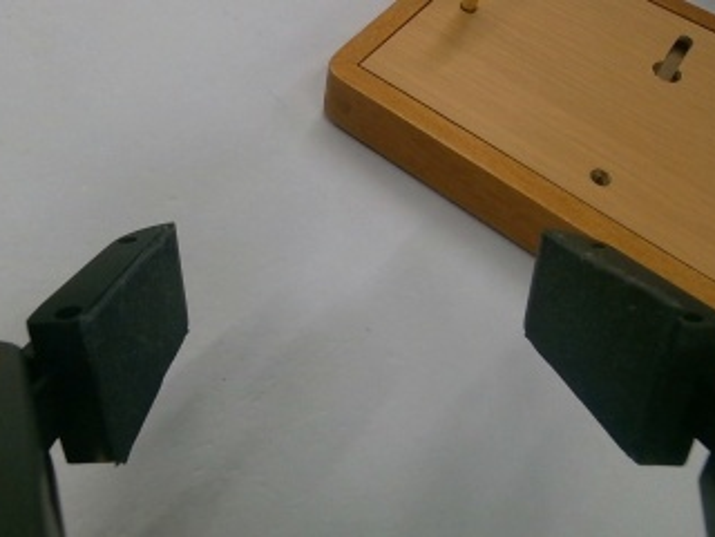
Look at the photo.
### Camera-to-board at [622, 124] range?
About 15.2 centimeters.

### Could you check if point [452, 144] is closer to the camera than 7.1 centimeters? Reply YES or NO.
NO.

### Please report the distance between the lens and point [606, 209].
About 13.6 centimeters.

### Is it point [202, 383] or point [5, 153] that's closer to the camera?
Point [202, 383].

